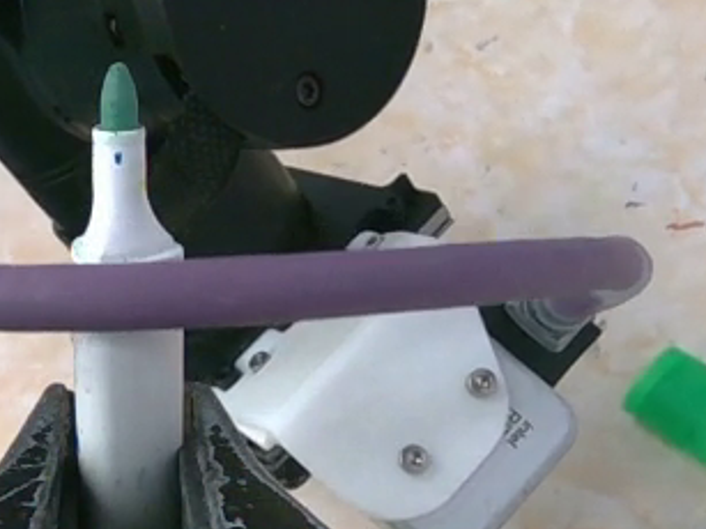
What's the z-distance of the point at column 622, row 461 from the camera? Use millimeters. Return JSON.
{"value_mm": 330}
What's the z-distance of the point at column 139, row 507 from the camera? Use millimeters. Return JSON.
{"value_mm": 110}
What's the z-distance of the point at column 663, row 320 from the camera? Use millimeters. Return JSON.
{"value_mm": 352}
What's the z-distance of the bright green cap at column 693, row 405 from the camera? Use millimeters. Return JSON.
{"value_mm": 320}
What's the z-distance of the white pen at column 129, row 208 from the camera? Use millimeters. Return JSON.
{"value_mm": 112}
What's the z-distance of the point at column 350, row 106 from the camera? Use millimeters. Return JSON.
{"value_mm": 170}
